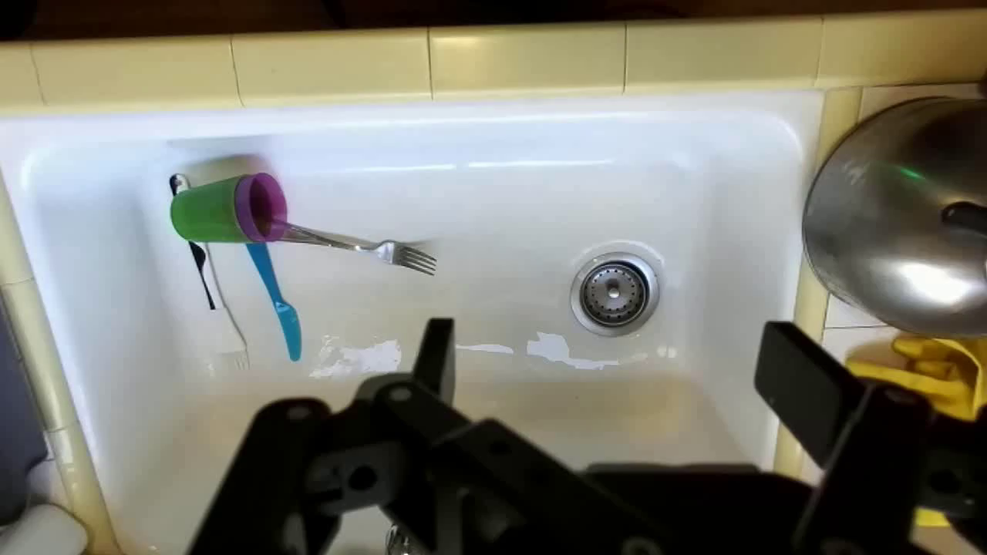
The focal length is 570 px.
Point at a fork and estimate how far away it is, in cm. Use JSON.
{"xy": [392, 251], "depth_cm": 68.8}
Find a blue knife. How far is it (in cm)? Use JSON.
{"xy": [282, 311], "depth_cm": 70.5}
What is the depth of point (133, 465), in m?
0.629
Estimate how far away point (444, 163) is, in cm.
65.1
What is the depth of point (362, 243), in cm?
68.3
